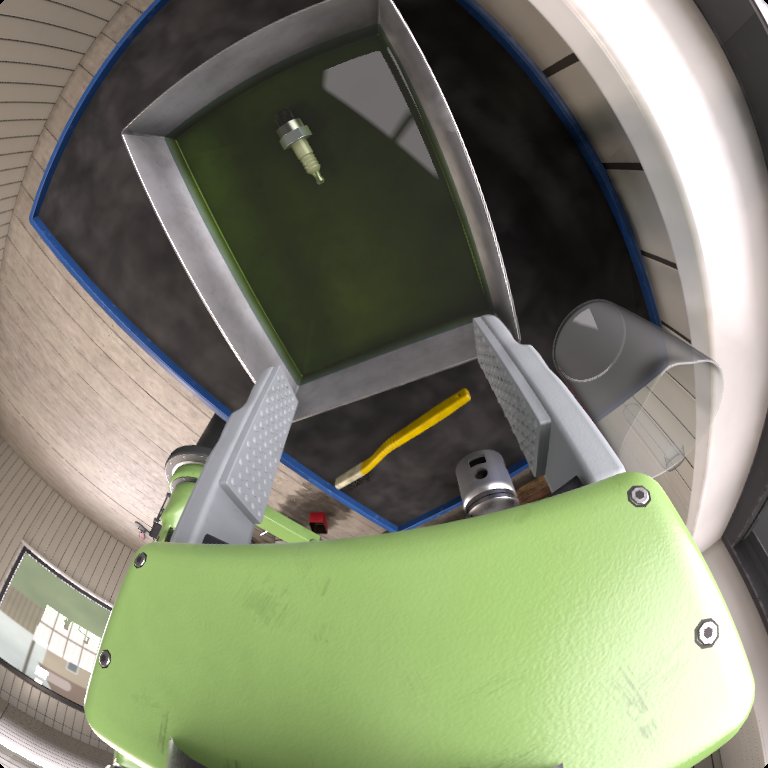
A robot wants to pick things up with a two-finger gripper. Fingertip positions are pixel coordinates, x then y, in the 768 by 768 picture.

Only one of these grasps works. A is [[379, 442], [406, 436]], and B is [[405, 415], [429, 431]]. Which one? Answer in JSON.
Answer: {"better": "B", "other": "too_narrow"}

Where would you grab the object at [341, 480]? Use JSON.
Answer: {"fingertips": [[382, 432], [402, 446]]}

